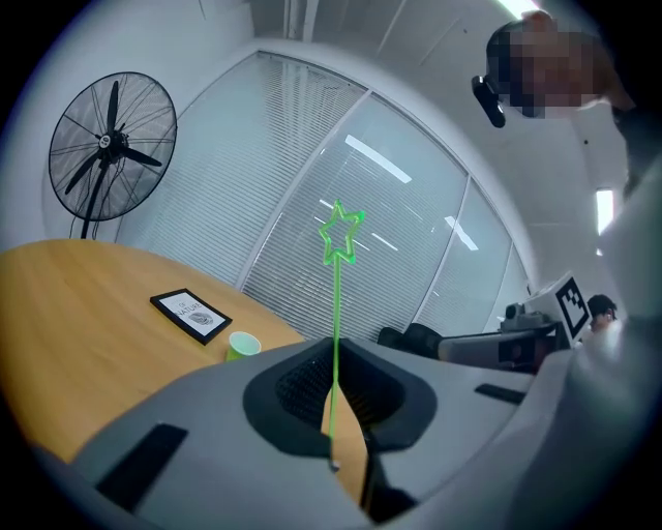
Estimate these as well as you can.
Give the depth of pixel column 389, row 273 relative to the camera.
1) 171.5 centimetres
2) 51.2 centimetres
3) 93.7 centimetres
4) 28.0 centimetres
3
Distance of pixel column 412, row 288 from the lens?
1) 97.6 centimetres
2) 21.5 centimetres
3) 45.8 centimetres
1
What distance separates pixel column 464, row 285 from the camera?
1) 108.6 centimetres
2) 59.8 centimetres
1
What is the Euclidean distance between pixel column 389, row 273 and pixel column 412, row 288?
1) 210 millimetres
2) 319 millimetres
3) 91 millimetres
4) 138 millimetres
1
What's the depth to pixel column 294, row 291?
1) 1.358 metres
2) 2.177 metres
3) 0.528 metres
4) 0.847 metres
4
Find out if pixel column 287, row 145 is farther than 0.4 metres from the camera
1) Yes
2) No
1
